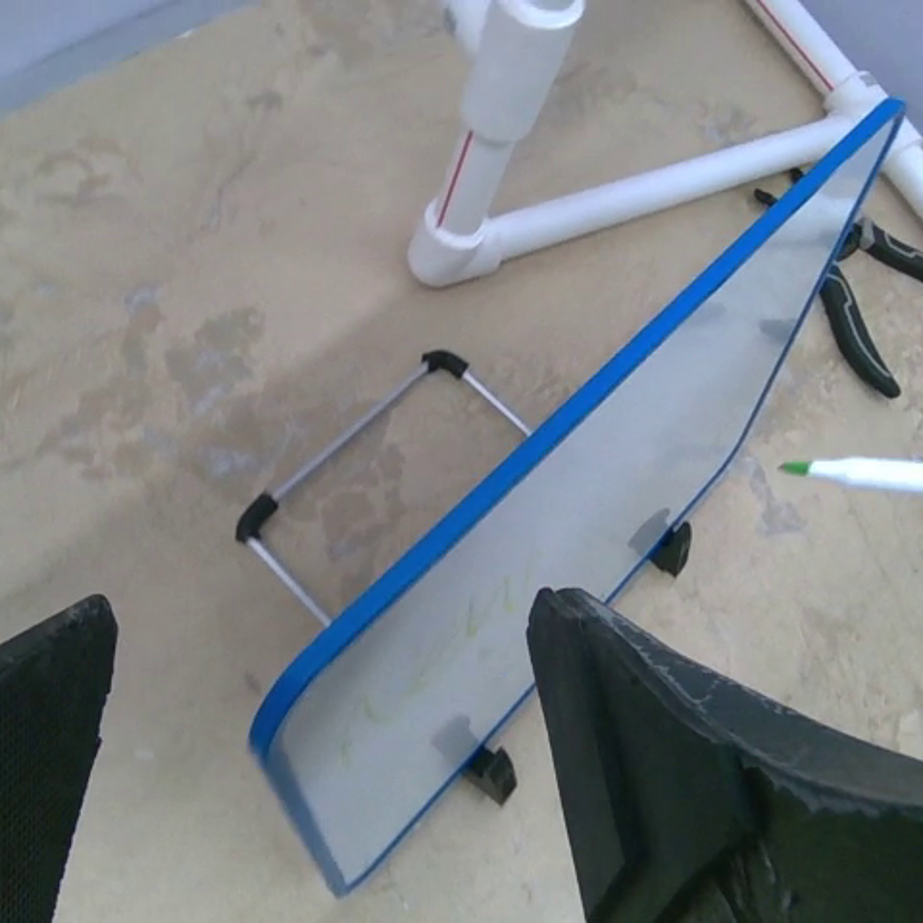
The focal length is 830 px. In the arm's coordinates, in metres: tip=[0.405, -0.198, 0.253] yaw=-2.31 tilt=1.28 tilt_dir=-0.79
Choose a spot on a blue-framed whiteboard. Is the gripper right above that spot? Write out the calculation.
Blue-framed whiteboard: at (325, 735)
Going straight down, the gripper lands at: (322, 635)
Gap right in the image: about 0.006 m
Gap up in the image: about -0.015 m
Image right, in the arm's axes = (cos(yaw), sin(yaw)) = (cos(-2.31), sin(-2.31)) = (-0.674, -0.739)
Image up, in the arm's axes = (-sin(yaw), cos(yaw)) = (0.739, -0.674)
Move = gap right * image right + gap up * image up = 0.006 * (-0.674, -0.739) + (-0.015) * (0.739, -0.674) = (-0.015, 0.006) m
Target = tip + move = (0.405, -0.198) + (-0.015, 0.006) = (0.390, -0.192) m
Distance to move = sqrt((-0.015)^2 + 0.006^2) = 0.016 m
Lined up (within 0.02 m)? 0.016 < 0.02, so yes
